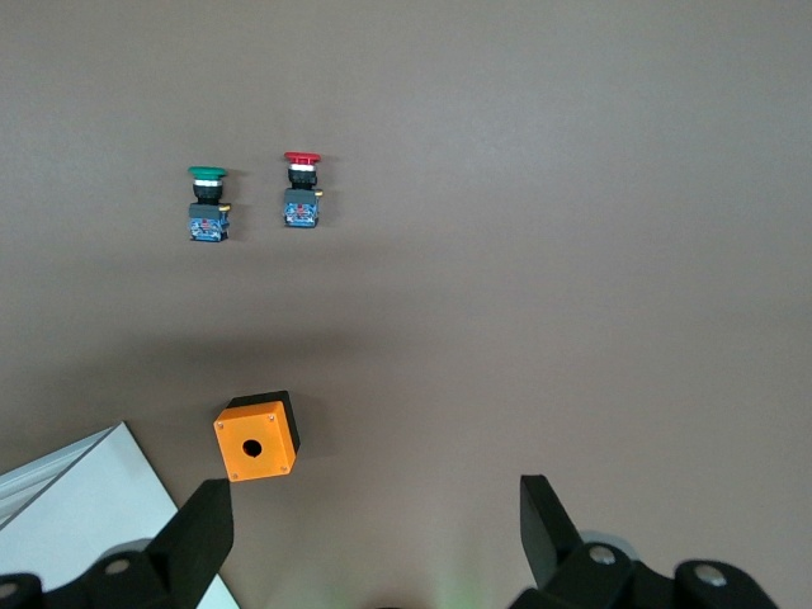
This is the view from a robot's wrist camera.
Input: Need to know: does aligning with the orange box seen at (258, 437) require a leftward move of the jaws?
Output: Yes.
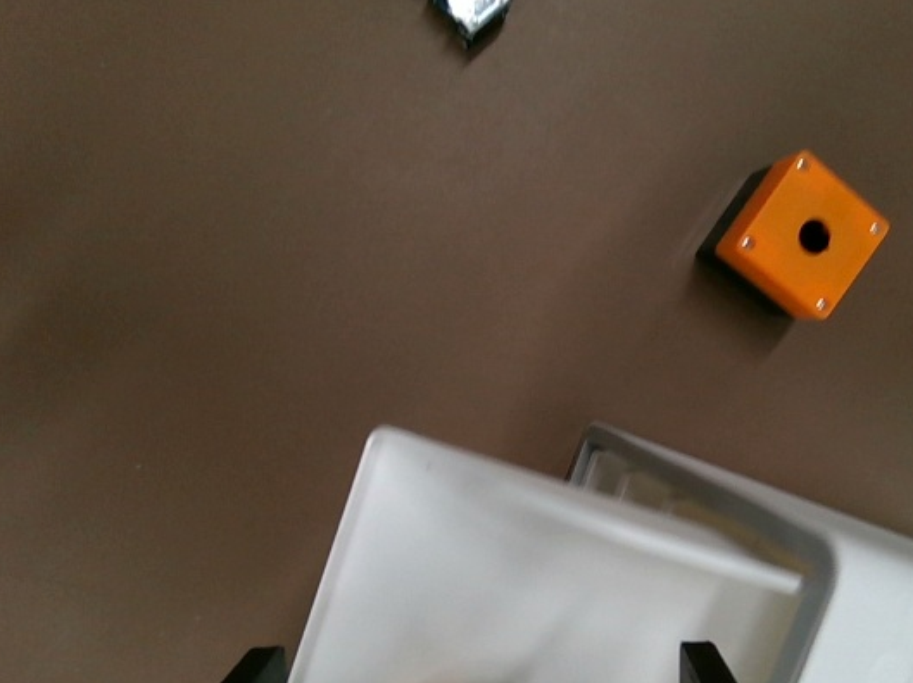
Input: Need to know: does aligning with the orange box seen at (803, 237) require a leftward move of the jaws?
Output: No.
